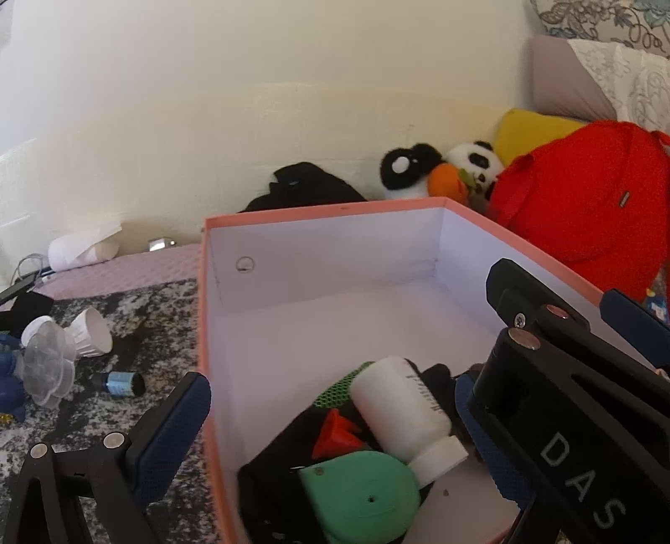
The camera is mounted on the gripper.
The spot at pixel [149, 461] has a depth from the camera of 1.9 in.
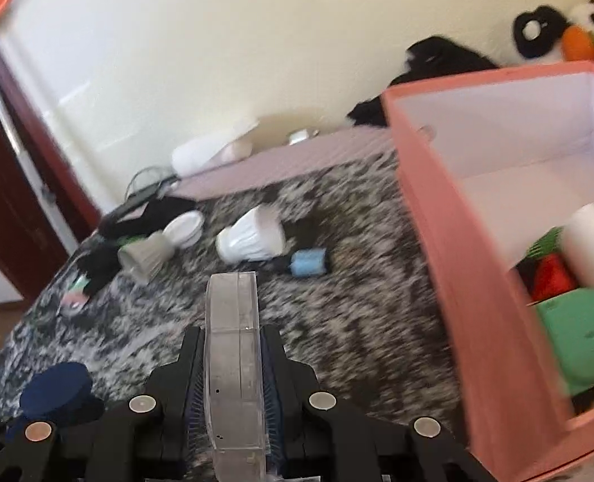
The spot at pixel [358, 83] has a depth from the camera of 26.5 in.
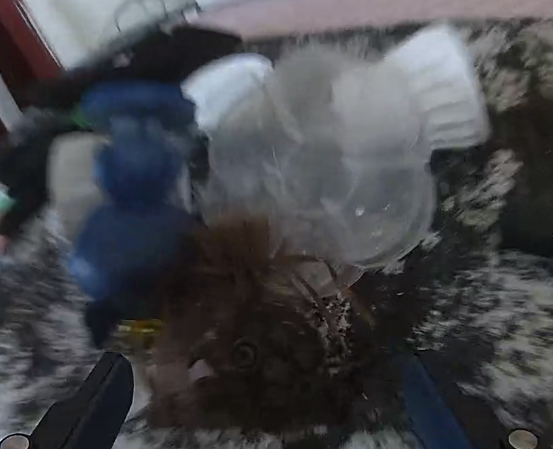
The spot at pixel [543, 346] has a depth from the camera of 4.8 in.
